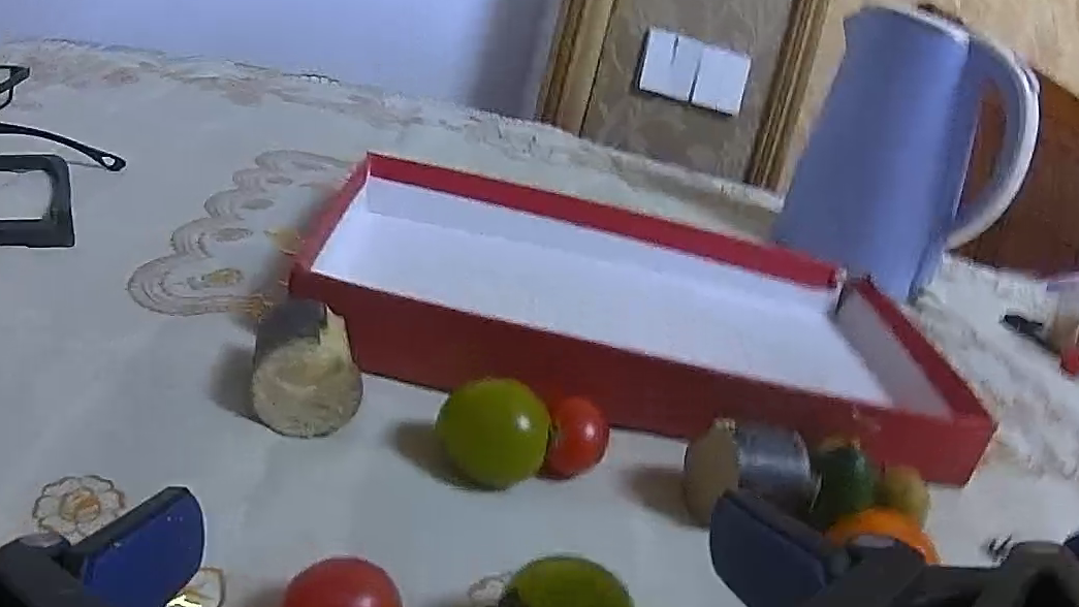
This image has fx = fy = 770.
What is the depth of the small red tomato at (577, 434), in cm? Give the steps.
Physical span ≈ 2.6 cm
Edge pixels: (573, 475), (582, 397)
Span in the image = √((582 - 573)² + (475 - 397)²) = 79 px
Distance from the camera = focal length × physical span / span in the image = 770 × 2.6 / 79 = 25.3 cm
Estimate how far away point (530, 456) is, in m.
0.229
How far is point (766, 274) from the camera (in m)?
0.453
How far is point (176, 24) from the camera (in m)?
1.003
